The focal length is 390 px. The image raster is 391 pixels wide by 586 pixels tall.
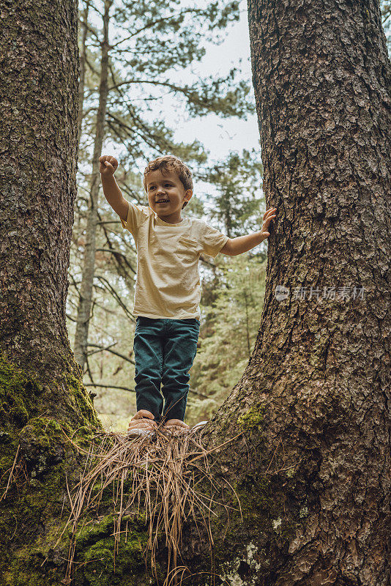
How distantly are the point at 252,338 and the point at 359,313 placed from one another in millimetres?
5549

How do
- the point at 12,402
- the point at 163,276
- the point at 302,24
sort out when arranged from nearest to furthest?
1. the point at 12,402
2. the point at 302,24
3. the point at 163,276

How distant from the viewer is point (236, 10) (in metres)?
6.45

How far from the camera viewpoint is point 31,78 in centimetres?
177

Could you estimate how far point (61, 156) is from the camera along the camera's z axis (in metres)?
1.84

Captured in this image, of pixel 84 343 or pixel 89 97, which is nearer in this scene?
pixel 84 343

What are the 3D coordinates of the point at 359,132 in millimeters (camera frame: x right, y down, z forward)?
(692, -679, 1637)

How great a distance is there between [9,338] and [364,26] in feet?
6.80

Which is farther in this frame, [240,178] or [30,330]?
[240,178]

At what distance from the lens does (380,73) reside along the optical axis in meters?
1.73

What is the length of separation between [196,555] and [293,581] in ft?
1.07

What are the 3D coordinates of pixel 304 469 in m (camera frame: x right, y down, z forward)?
(0.39, 0.64, 1.39)

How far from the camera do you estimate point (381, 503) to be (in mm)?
1318

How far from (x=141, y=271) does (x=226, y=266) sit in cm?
433

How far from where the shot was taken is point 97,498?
56.4 inches

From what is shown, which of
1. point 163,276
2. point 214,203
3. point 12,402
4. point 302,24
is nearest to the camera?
point 12,402

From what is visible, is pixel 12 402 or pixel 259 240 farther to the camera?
pixel 259 240

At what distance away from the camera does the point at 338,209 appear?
1584 mm

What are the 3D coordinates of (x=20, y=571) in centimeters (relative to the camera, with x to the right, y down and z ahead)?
(-56, 90, 125)

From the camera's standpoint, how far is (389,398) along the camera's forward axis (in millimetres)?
1413

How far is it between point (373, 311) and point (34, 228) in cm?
144

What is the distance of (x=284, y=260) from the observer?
5.61 ft

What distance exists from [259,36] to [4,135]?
1.34 m
